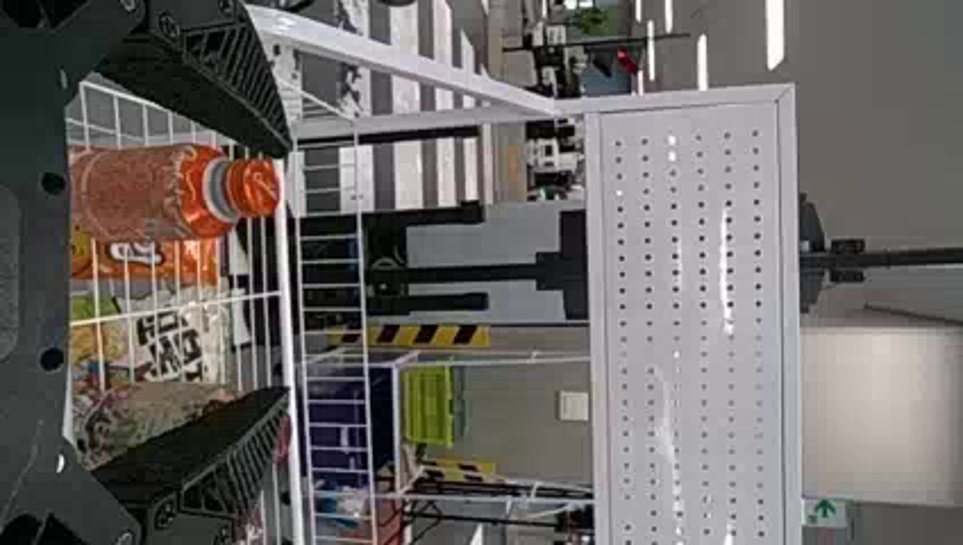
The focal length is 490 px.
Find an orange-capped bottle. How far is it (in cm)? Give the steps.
Position in the image: (169, 191)
Opposite edges: (173, 146), (176, 239)
Apparent size = √((176 - 173)² + (239 - 146)²) = 93 px
Actual size ≈ 5.9 cm
Distance = focal length × actual size / apparent size = 490 × 5.9 / 93 = 31.1 cm
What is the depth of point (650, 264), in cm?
47.8
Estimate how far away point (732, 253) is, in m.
0.464
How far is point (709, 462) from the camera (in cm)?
48.3
